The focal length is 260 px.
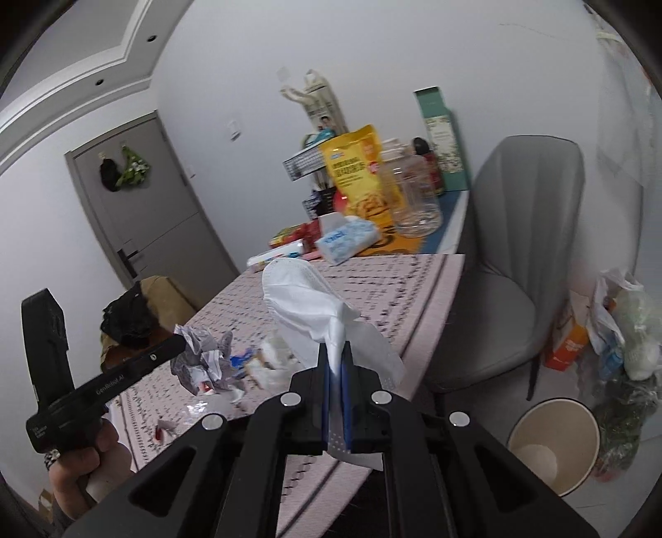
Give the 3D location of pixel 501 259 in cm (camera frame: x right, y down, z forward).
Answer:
(57.4, -8.2, 71.8)

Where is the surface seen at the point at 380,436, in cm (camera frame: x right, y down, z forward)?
(1.5, 4.6, 6.6)

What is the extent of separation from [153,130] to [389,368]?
2.319 metres

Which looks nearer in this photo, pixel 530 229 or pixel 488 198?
pixel 530 229

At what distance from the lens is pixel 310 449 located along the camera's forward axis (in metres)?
0.065

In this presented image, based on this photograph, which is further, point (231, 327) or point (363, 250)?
point (363, 250)

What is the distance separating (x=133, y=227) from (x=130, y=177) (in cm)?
37.6

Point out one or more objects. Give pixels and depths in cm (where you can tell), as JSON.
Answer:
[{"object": "grey chair", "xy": [513, 265], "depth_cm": 67.1}, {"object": "white face mask", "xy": [306, 306], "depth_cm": 13.9}, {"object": "round bin", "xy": [554, 447]}]

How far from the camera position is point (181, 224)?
5.672ft

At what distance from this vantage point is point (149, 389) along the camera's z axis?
45.8 centimetres

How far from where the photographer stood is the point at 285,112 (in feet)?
3.126

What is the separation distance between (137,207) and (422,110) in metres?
1.888

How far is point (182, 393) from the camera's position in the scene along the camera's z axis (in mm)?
405

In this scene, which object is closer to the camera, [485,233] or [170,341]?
[170,341]

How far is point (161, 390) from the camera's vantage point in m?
0.435

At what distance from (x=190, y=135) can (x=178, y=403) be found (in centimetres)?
176.2

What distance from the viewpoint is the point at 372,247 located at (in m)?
0.601

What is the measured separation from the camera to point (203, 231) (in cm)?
188.3
